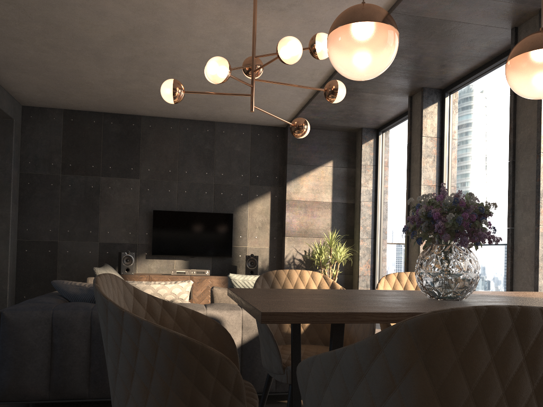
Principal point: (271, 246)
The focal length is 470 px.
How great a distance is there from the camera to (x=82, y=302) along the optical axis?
2.74 m

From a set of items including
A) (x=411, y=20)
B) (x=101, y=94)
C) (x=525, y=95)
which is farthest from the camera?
(x=101, y=94)

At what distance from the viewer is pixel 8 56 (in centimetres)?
529

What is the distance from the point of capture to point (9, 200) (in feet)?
22.2

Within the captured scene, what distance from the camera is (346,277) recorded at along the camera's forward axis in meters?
7.88

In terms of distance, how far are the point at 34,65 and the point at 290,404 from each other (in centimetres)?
539

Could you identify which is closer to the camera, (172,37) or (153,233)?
(172,37)

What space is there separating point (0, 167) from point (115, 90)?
82.4 inches

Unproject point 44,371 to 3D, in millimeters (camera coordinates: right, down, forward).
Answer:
(-1228, 676, 2536)

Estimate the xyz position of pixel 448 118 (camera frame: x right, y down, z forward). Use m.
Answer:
(2.16, -1.56, 5.71)

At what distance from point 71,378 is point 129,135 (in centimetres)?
555

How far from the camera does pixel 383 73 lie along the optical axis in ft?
17.6

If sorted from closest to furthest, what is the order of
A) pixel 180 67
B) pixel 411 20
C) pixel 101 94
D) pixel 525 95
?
pixel 525 95 < pixel 411 20 < pixel 180 67 < pixel 101 94

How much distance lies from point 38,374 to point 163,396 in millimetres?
1595

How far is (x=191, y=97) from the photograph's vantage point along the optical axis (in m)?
6.49

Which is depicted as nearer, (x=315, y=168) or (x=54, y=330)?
(x=54, y=330)

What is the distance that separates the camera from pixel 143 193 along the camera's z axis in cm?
742

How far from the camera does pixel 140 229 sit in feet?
24.3

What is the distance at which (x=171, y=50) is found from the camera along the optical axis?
16.4ft

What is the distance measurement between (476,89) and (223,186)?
4.01 m

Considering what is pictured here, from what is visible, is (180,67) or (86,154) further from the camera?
(86,154)

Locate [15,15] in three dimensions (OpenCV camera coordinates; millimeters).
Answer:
(-2364, -2139, 4327)

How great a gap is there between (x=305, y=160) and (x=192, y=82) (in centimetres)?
249
